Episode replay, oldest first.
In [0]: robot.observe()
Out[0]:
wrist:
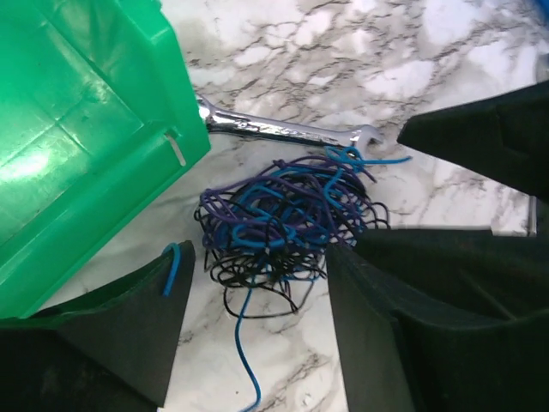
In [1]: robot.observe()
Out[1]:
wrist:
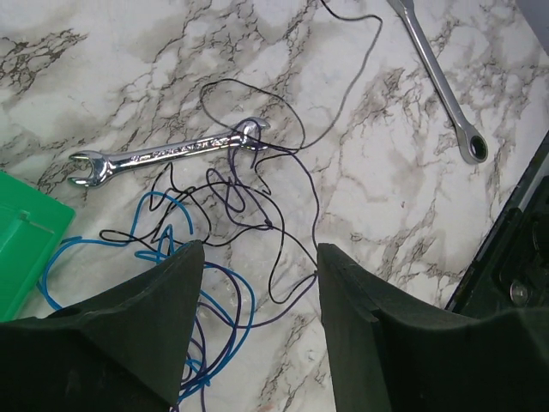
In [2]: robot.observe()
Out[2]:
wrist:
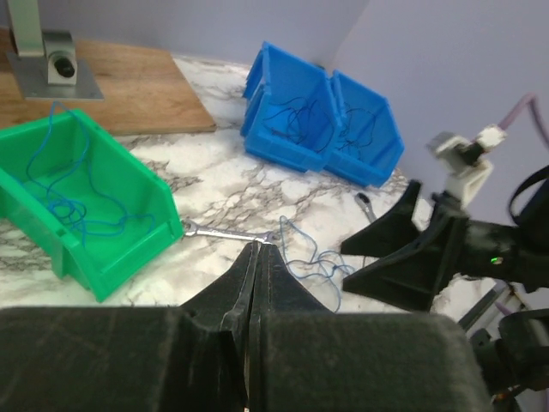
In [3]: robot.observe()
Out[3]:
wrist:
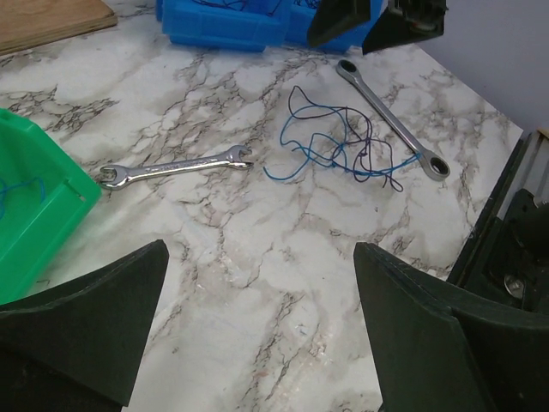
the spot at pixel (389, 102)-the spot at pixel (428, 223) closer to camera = the spot at pixel (428, 223)
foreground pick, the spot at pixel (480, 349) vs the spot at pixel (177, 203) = the spot at pixel (480, 349)
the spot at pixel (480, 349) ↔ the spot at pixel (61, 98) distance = 39 centimeters
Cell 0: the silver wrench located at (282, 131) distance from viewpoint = 20 centimeters
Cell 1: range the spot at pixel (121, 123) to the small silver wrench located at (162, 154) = 3 centimeters
